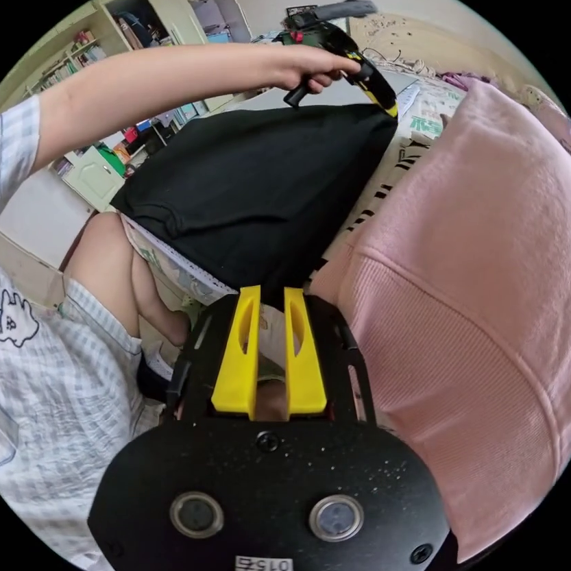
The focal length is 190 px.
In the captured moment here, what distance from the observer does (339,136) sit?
349 mm

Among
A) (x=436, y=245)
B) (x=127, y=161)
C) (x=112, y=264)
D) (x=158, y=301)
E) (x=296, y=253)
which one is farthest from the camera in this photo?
(x=127, y=161)

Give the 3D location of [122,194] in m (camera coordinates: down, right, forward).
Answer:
(-0.305, -0.520, 0.441)

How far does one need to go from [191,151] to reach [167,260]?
29.6cm

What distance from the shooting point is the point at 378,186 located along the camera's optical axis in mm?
304

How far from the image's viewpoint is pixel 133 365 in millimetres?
447

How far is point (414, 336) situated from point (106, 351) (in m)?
0.63

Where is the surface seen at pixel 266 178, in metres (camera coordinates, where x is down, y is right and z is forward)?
(-0.196, -0.031, 0.321)

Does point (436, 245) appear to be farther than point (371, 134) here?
No

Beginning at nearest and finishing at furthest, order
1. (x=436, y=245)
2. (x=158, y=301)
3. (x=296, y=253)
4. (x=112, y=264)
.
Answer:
(x=436, y=245)
(x=296, y=253)
(x=112, y=264)
(x=158, y=301)

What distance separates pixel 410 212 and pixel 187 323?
36.50 inches

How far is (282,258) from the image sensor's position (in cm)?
27.4

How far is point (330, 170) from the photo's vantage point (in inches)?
12.52

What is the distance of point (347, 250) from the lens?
0.614 feet

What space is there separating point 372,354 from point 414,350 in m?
0.04

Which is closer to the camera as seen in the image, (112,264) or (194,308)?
(112,264)

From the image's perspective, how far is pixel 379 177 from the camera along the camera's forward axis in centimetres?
31.3

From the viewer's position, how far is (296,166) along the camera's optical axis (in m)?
0.33

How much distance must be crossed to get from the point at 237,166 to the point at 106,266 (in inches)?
20.06

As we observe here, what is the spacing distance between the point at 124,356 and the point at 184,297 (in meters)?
0.54

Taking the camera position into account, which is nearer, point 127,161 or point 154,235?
point 154,235

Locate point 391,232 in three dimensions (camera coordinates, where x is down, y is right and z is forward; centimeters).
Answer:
(-4.6, 9.2, 14.9)

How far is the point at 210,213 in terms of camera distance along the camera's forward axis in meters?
0.31
